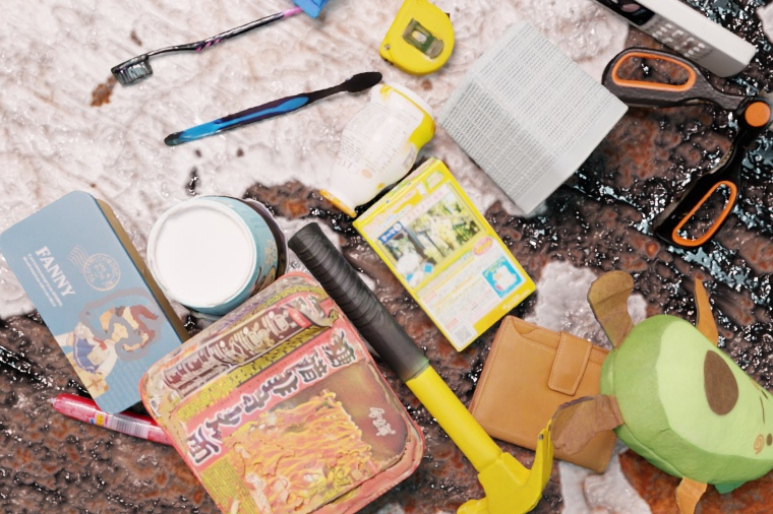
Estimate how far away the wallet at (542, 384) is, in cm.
80.8
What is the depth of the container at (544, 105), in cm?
74.1
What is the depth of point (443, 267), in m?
0.756
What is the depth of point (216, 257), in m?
0.674
